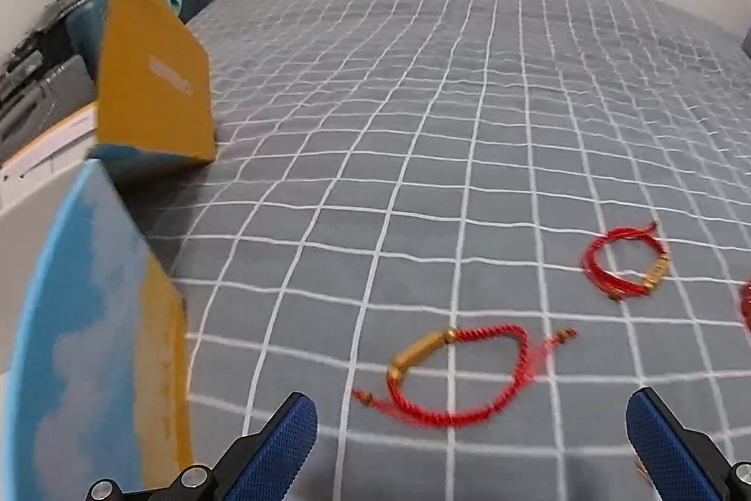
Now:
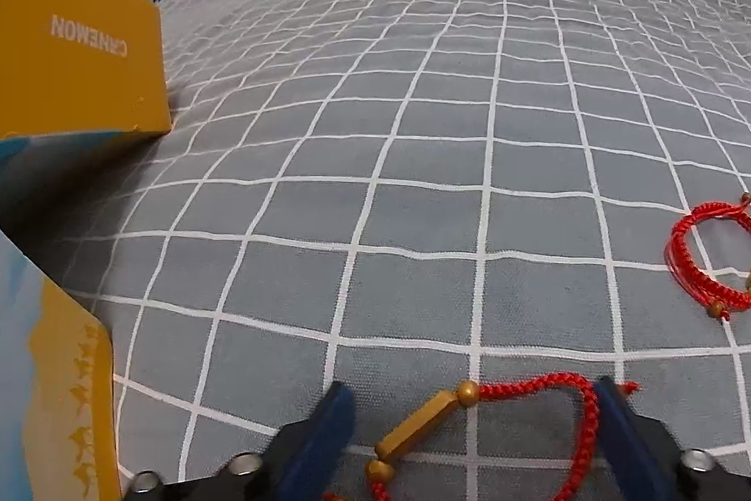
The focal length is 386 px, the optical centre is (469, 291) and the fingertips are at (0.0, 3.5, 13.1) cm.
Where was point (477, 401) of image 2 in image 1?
[456, 340]
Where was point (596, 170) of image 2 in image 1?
[539, 208]
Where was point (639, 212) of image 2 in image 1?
[566, 235]
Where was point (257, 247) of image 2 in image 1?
[309, 250]
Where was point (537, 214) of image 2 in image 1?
[495, 236]
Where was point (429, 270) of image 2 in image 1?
[425, 267]
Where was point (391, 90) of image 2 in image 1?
[397, 147]
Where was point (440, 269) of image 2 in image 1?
[432, 267]
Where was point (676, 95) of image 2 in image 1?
[613, 149]
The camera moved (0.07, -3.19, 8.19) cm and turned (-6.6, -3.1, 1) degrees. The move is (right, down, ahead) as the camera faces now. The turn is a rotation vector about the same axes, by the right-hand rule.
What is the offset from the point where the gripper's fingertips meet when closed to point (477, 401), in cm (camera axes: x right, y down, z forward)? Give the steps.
Same point in image 1: (456, 340)
Lens distortion: small
Corrected for the turn = (456, 340) rotated by (6.6, 3.1, -1) degrees = (477, 295)
Disparity in y = 295 - 401 = -106 px
Pixels from centre = 295 - 291 = 4 px
Depth = (focal length × move down - pixels from centre × move ahead) / disparity = (386 × (-3.19) - 4 × 8.19) / (-106) = (-1231.34 - 32.76) / (-106) = -1264.1 / (-106) = 11.9 cm
Right of the camera = (x - centre x) × depth / focal length = (477 - 469) × 11.9 / 386 = 0.2 cm
Down from the camera = (y - centre y) × depth / focal length = (401 - 291) × 11.9 / 386 = 3.4 cm
Offset = (right, down, depth) - fingertips = (0.2, 3.4, 11.9) - (0.0, 3.5, 13.1) = (0.2, -0.1, -1.2) cm
Is that point where the fingertips would close? yes
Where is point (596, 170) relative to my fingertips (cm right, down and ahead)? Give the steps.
Same point in image 1: (539, 208)
Lens distortion: too large to triangulate
Depth ≈ 17.3 cm
Right of the camera ≈ 6.1 cm
Down from the camera ≈ -5.8 cm
Offset = (right, down, depth) - fingertips = (6.1, -5.8, 17.3) - (0.0, 3.5, 13.1) = (6.1, -9.3, 4.2) cm
Is that point where the fingertips would close? no
